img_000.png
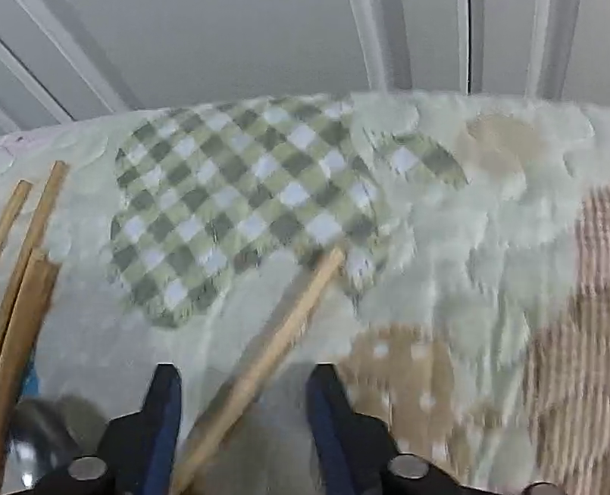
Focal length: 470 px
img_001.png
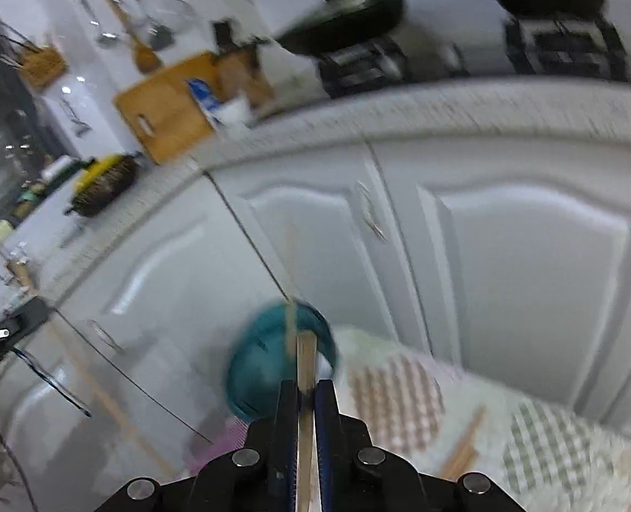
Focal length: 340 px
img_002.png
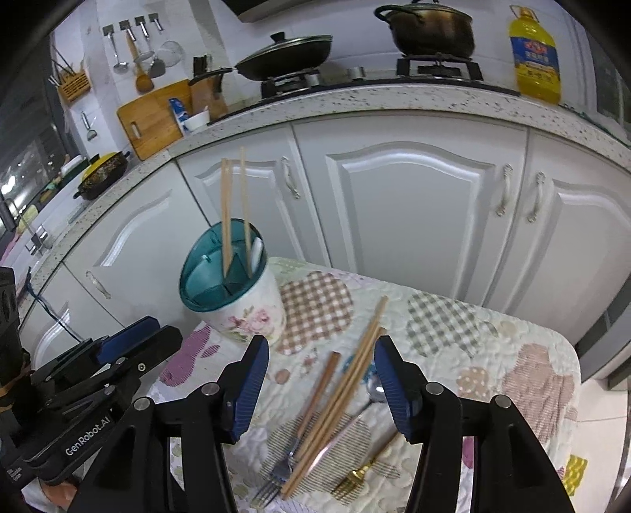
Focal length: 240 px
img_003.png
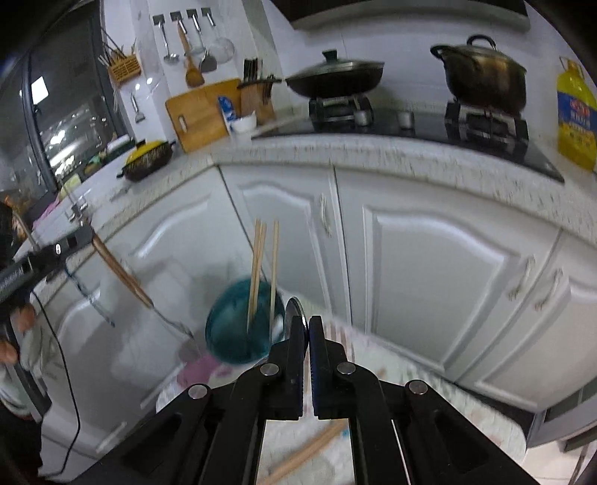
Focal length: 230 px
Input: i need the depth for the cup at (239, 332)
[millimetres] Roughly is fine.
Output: Looks like 331 mm.
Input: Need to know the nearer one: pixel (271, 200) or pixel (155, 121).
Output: Pixel (271, 200) is closest.
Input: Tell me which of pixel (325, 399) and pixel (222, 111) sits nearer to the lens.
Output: The nearer one is pixel (325, 399).
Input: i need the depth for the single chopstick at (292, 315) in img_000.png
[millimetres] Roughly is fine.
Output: Approximately 134 mm.
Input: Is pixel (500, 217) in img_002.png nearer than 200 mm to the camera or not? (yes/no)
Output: No.
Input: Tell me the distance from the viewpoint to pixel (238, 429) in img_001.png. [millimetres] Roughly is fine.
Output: Somewhere near 400 mm.
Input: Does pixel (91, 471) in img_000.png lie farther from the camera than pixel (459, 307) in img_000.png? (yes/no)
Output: No.
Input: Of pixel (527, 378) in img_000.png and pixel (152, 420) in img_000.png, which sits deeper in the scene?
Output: Pixel (527, 378) in img_000.png is the farther one.
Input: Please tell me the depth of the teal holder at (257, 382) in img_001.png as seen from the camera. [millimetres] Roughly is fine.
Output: Close to 336 mm.
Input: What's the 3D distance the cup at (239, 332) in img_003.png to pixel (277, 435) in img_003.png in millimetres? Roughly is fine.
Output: I get 172 mm.
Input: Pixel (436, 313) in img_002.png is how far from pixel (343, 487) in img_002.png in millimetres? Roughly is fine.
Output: The distance is about 238 mm.
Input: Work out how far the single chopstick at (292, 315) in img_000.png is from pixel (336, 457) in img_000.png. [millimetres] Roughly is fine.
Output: Roughly 53 mm in a straight line.
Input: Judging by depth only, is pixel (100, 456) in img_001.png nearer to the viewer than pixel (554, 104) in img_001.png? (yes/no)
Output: No.
